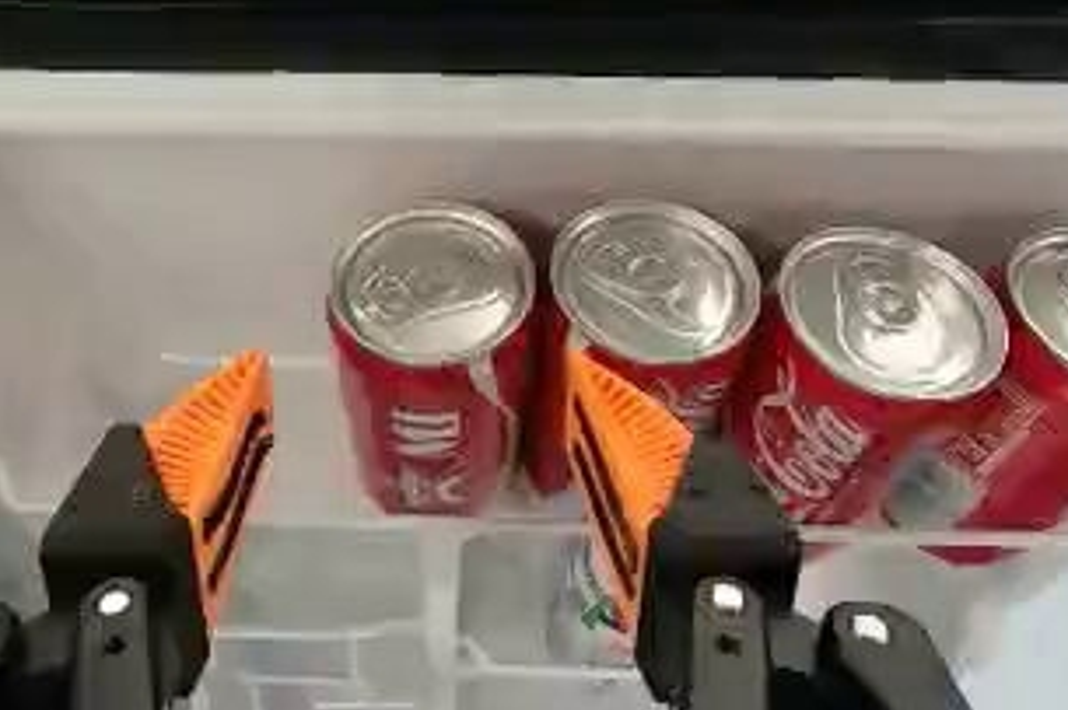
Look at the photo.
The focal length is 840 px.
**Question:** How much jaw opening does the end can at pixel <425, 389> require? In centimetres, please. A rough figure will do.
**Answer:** 5cm

